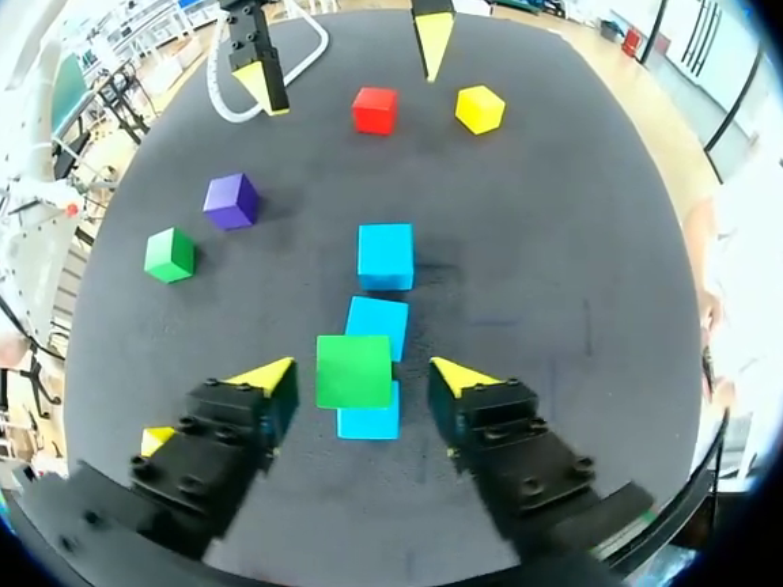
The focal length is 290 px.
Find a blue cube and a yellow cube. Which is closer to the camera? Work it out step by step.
Blue cube: at (386, 265), depth: about 15.3 cm
Yellow cube: at (480, 106), depth: about 20.2 cm
Depths: 15.3 < 20.2
Answer: blue cube
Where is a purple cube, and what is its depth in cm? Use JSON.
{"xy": [233, 197], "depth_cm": 18.2}
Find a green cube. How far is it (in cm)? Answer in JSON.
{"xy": [354, 363], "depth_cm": 10.7}
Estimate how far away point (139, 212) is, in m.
0.229
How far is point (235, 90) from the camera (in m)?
0.294
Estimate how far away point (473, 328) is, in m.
0.165
